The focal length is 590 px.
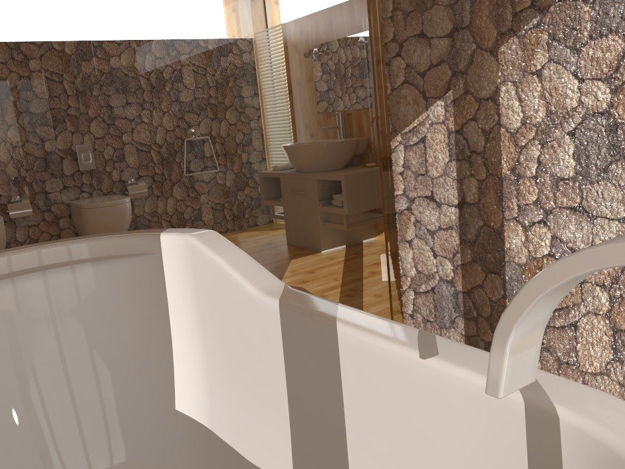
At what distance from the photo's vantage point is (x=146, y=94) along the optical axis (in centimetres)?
485

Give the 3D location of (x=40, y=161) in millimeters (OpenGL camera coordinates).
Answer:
(-2057, 547, -4442)

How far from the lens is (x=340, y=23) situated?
14.3 feet

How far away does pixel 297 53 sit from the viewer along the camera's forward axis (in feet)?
16.0

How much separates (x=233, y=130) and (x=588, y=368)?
408 centimetres

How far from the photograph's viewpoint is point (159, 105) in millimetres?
4923

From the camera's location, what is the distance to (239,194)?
5434mm

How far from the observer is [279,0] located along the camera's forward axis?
5.20 meters

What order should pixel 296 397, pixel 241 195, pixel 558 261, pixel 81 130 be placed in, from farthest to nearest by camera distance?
1. pixel 241 195
2. pixel 81 130
3. pixel 296 397
4. pixel 558 261

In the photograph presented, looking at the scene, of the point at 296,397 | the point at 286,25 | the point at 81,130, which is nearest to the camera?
the point at 296,397

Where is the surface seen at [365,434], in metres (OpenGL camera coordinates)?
(0.09, -0.35, -1.03)

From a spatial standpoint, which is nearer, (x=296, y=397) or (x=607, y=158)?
(x=296, y=397)

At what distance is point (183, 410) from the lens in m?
1.61

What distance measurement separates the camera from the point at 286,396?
4.07 ft

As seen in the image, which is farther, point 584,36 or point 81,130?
point 81,130

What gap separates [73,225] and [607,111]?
4036 millimetres

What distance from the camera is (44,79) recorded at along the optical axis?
14.4ft

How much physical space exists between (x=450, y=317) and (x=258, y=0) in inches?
160

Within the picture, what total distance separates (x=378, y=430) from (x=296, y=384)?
254 millimetres

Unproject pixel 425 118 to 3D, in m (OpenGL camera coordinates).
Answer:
(0.42, 0.43, -2.17)

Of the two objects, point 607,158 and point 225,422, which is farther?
point 607,158

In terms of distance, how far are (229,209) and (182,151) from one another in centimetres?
68

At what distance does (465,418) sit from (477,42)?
1447 millimetres
